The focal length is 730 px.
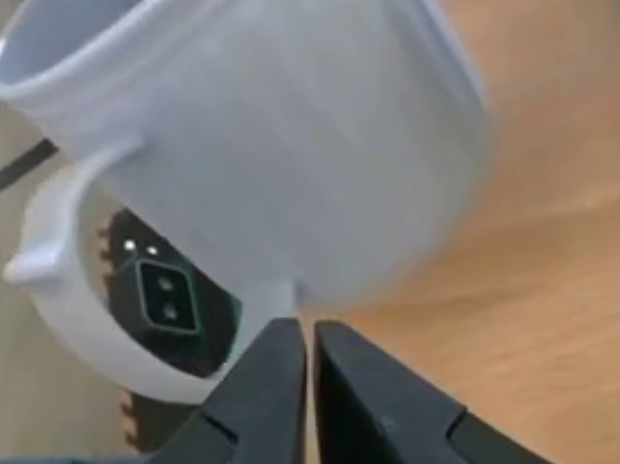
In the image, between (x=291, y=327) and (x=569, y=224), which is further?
(x=569, y=224)

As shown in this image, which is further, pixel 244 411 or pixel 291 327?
pixel 291 327

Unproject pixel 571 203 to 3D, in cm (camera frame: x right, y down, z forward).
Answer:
(6.9, -0.7, 20.0)

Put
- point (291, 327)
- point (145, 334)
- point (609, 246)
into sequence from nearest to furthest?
point (291, 327)
point (609, 246)
point (145, 334)

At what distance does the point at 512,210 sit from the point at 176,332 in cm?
25.1

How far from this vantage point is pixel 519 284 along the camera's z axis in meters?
0.202

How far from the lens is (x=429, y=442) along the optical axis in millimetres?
71

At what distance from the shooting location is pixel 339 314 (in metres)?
0.230

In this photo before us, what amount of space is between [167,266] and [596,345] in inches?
11.52

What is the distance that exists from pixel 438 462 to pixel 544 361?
135 millimetres

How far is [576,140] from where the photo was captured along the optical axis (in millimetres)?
204

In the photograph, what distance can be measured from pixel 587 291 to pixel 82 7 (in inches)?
5.64

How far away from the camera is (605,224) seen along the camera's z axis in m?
0.194

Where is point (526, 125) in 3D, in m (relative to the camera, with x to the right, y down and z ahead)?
(0.061, -0.030, 0.213)

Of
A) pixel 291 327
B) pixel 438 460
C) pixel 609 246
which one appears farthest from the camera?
pixel 609 246

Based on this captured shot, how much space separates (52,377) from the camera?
1780 millimetres

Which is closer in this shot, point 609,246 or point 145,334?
point 609,246

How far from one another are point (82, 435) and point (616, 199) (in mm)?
1667

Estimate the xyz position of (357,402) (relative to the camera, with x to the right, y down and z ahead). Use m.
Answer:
(0.005, 0.019, 0.081)

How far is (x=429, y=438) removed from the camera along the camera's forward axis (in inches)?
2.80

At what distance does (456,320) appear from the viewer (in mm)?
208

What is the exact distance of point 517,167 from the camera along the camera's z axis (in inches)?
8.32

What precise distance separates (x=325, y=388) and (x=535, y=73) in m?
0.152
